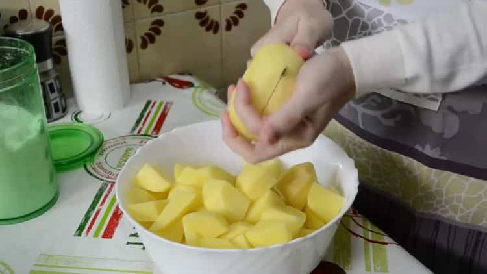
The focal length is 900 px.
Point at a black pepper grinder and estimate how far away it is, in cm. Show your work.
Location: (43, 63)
Opposite edges: (26, 20), (60, 117)
Size in the image = √((60 − 26)² + (117 − 20)²) = 103 px
Physical size ≈ 15.5 cm
Depth = focal length × physical size / size in the image = 900 × 15.5 / 103 = 135.4 cm
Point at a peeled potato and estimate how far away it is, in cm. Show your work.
Location: (268, 82)
Opposite edges: (239, 132), (289, 47)
Size in the image = √((289 − 239)² + (132 − 47)²) = 99 px
Physical size ≈ 10.7 cm
Depth = focal length × physical size / size in the image = 900 × 10.7 / 99 = 97.3 cm
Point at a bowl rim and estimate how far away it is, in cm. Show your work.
Location: (222, 250)
Opposite edges: (115, 194), (343, 215)
Size in the image = √((343 − 115)² + (215 − 194)²) = 229 px
Physical size ≈ 25.2 cm
Depth = focal length × physical size / size in the image = 900 × 25.2 / 229 = 99.0 cm
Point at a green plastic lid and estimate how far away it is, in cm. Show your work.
Location: (73, 144)
Opposite edges: (52, 151), (102, 134)
Size in the image = √((102 − 52)² + (151 − 134)²) = 53 px
Physical size ≈ 7.8 cm
Depth = focal length × physical size / size in the image = 900 × 7.8 / 53 = 132.5 cm
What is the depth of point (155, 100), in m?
1.48
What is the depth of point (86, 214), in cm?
117.8
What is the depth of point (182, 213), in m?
1.05
